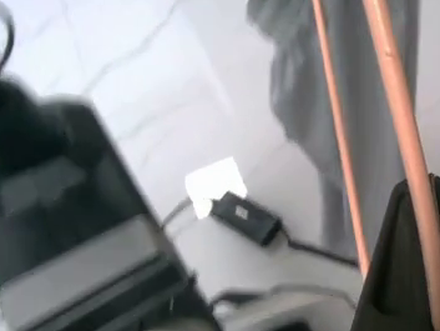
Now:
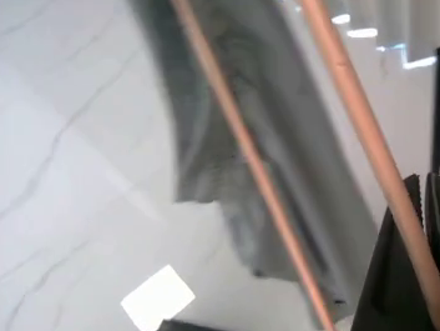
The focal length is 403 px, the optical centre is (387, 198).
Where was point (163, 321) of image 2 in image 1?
[227, 192]
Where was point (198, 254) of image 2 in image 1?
[270, 143]
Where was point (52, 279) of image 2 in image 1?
[145, 129]
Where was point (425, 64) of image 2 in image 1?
out of view
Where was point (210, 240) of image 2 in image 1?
[283, 134]
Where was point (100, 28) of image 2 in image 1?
out of view
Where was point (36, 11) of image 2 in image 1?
out of view
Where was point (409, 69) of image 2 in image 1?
out of view
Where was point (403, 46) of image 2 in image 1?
out of view
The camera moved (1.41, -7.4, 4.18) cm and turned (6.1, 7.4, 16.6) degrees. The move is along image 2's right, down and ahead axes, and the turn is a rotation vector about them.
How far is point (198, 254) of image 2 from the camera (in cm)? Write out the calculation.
In image 1: (270, 143)
Lens distortion: small
With the camera's turn undone = (270, 143) rotated by (-6.1, -7.4, -16.6) degrees = (207, 229)
Parallax in y = 229 − 254 = -25 px
Pixels from centre = 229 − 198 = 31 px
Depth = (focal length × move down − pixels from centre × move ahead) / parallax = (403 × (-7.4) − 31 × 4.18) / (-25) = (-2982.2 − 129.58) / (-25) = -3111.78 / (-25) = 124.5 cm
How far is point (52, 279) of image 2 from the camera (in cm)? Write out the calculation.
In image 1: (145, 129)
Lens distortion: too large to triangulate
Estimated depth ≈ 120.7 cm
